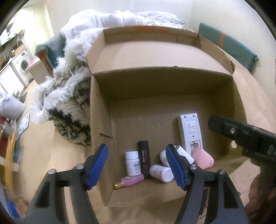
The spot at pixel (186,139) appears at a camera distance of 19.5 centimetres.
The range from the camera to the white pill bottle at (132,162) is 18.0 centimetres.
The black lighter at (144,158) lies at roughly 19.4 centimetres from the camera.
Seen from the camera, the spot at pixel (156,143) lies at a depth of 21.3 centimetres.
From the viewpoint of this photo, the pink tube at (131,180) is 16.0 centimetres away.
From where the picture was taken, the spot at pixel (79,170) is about 6.6 centimetres away.
